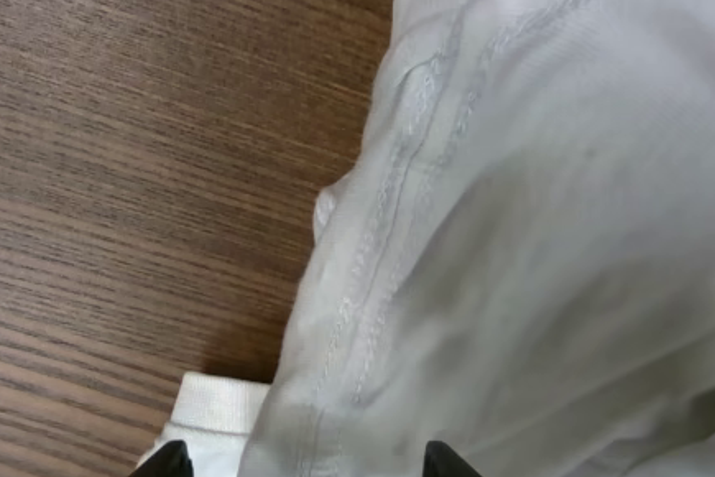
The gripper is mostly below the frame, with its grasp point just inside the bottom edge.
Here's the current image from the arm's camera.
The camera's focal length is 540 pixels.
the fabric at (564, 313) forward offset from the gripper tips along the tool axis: 50 mm.
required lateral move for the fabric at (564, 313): Right.
